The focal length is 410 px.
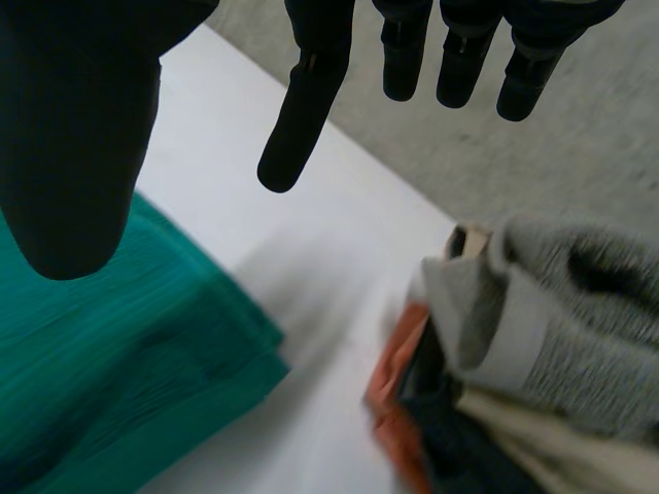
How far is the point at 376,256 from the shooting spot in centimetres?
42.9

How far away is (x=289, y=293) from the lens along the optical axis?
317mm

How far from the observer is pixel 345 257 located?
1.295ft

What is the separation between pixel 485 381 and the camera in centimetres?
18.4

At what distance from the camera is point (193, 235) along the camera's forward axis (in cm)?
30.2

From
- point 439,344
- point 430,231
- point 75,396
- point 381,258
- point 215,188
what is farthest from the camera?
point 430,231

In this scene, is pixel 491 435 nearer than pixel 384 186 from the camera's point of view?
Yes

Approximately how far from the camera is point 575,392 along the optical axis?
0.563ft

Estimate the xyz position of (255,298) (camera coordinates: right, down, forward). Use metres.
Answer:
(-0.051, 0.040, 0.293)

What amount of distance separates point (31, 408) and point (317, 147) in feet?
1.435

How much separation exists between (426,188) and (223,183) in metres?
0.373

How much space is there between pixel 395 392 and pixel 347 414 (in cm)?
5.1

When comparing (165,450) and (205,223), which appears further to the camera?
(205,223)

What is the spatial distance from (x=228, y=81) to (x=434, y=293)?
41.6 cm

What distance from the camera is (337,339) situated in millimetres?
311

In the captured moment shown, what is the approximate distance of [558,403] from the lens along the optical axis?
0.581 ft

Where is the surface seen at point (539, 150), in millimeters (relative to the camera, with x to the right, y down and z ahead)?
(297, -130, 563)

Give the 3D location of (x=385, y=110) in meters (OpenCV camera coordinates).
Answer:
(0.090, -0.201, 0.611)

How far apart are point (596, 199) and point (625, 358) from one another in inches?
19.06

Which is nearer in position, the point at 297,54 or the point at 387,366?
the point at 387,366

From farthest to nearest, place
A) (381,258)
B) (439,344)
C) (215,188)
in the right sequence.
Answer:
1. (381,258)
2. (215,188)
3. (439,344)

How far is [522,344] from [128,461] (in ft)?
0.600

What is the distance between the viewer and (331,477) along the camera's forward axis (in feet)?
0.761
